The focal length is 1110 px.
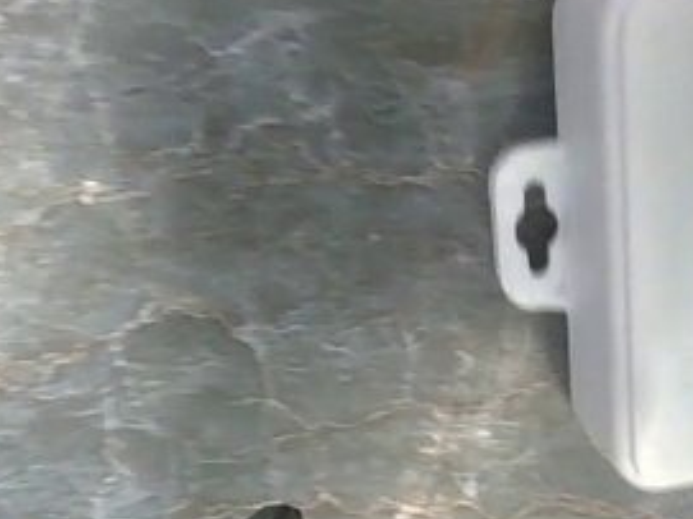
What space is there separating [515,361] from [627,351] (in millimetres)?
34

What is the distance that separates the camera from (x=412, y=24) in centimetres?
17.3

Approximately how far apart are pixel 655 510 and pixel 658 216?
0.244 feet

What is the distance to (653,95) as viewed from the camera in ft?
0.482

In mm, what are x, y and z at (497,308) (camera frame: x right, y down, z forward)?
(26, 8, 187)

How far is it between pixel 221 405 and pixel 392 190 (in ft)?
0.148

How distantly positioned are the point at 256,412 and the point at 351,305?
24 mm

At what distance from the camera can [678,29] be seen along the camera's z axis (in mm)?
145

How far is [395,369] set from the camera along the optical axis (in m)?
0.188

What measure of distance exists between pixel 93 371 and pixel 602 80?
0.301ft

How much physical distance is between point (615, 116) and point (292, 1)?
52 millimetres

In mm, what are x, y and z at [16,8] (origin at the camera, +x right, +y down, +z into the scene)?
(-45, -34, 168)

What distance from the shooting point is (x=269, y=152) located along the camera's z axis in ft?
0.578

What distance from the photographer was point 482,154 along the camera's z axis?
0.590ft

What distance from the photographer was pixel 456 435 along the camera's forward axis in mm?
192

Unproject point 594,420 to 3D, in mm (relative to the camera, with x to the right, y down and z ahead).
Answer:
(40, 26, 174)

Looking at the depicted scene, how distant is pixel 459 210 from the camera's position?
18.2 centimetres

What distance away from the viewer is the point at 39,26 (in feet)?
0.554
